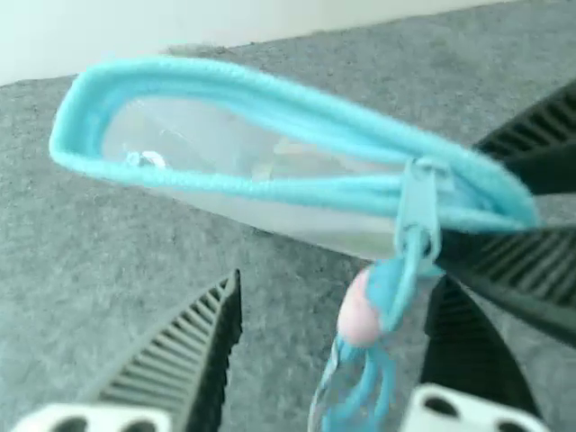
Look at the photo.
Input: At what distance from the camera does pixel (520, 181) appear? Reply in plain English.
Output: It's roughly 106 mm from the lens.
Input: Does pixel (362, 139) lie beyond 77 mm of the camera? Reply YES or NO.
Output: YES
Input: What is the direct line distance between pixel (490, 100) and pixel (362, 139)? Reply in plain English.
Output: Roughly 328 mm.
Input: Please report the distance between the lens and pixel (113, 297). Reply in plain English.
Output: Somewhere near 263 mm.
